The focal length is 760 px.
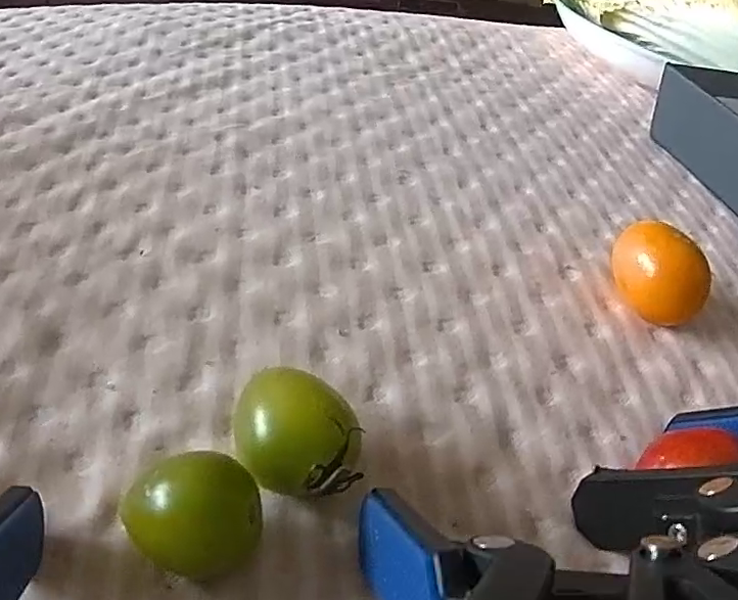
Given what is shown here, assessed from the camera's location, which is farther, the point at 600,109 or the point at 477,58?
the point at 477,58

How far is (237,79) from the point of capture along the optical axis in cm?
38.0

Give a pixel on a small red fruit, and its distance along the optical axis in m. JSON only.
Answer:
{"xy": [691, 448], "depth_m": 0.169}

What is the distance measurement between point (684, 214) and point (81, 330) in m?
0.261

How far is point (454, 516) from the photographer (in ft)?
0.586

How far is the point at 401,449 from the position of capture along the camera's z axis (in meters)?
0.194

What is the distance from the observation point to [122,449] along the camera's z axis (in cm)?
17.9

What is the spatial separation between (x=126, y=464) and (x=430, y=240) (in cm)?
14.2

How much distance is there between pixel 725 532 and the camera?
129 mm

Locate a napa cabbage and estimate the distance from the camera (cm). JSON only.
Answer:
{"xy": [663, 1], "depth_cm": 45.8}

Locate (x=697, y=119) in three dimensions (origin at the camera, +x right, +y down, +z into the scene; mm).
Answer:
(168, -89, 350)

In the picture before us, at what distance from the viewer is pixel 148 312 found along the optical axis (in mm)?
223

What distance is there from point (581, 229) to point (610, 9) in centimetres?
26.7

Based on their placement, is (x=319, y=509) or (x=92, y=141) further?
(x=92, y=141)

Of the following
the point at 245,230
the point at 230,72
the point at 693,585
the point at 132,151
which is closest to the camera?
the point at 693,585

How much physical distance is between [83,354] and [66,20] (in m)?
0.326

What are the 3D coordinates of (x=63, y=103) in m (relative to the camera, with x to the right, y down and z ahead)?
(-0.142, -0.096, 0.335)

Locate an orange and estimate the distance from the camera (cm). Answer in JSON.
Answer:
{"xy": [660, 273], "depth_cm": 24.2}

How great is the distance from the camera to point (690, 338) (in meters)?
0.252

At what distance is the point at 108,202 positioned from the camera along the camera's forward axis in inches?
10.62
